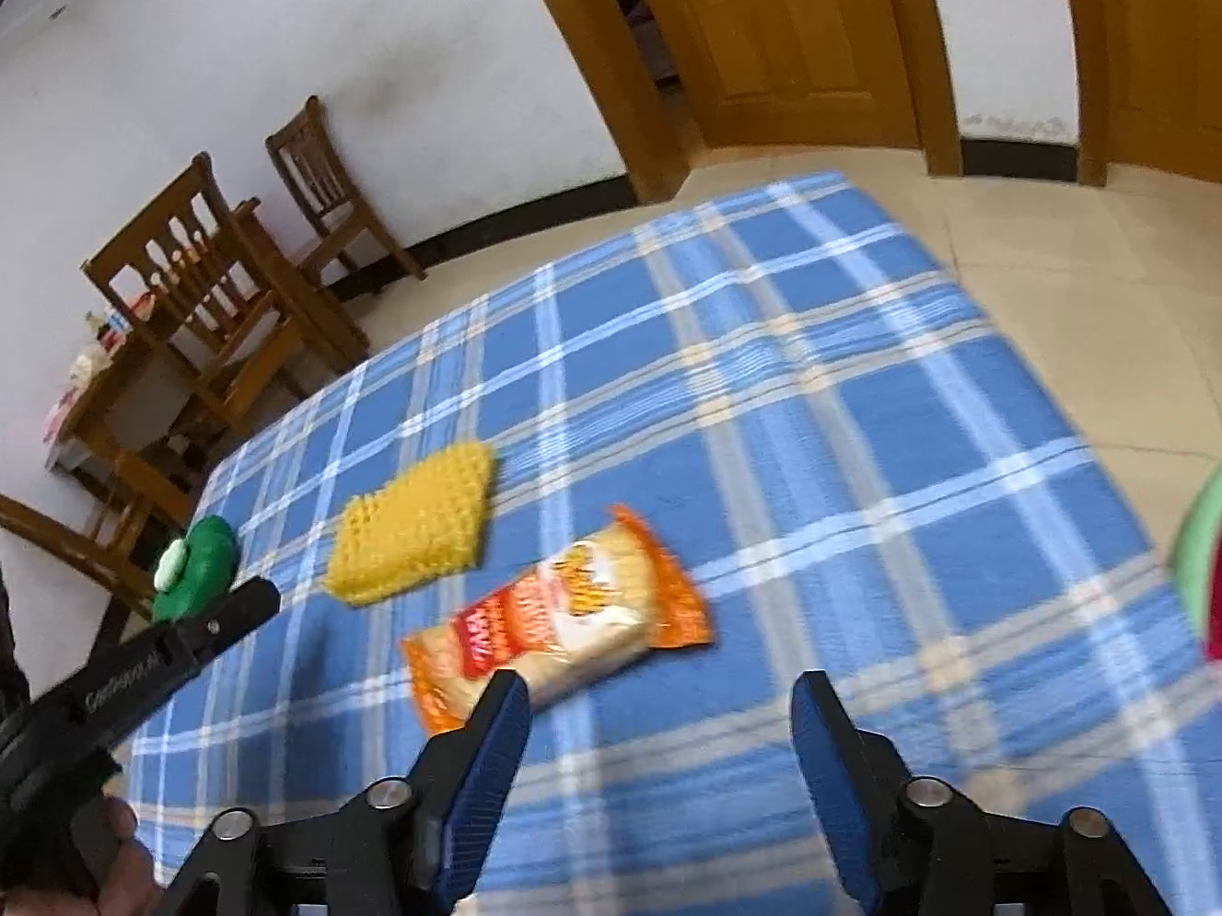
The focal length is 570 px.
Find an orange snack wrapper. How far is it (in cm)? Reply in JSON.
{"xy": [558, 631], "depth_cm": 15.4}
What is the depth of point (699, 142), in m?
1.72
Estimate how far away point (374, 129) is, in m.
1.41
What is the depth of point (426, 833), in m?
0.07
